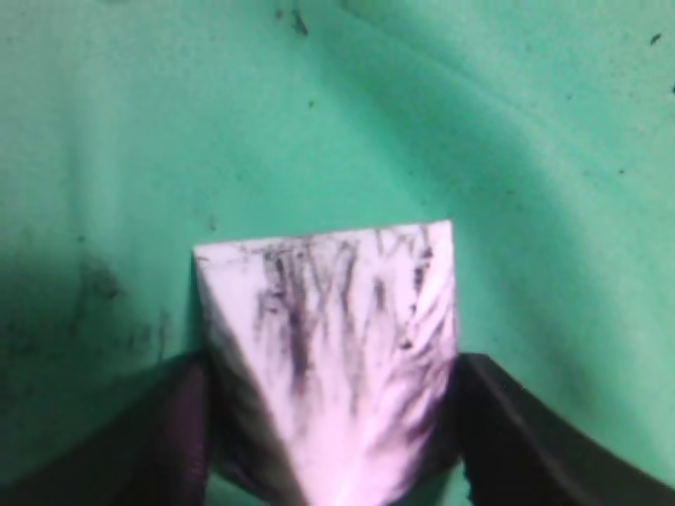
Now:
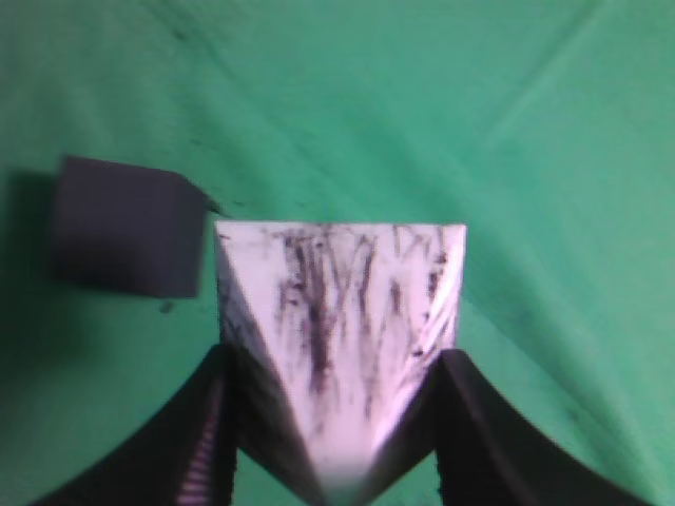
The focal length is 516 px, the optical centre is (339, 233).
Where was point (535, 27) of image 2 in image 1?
out of view
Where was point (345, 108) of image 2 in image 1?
out of view
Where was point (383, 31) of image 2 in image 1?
out of view
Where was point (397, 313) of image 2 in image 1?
moved
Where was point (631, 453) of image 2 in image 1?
[433, 51]
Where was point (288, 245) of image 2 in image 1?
moved
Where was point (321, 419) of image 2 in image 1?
moved
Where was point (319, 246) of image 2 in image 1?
moved
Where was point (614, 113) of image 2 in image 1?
out of view
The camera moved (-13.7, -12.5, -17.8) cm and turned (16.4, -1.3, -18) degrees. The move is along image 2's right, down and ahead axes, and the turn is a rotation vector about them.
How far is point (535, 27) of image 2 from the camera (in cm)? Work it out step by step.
Same point in image 1: out of view, so can't triangulate
Depth ≈ 33.1 cm
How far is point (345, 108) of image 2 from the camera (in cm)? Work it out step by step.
Same point in image 1: out of view, so can't triangulate
Depth ≈ 31.2 cm
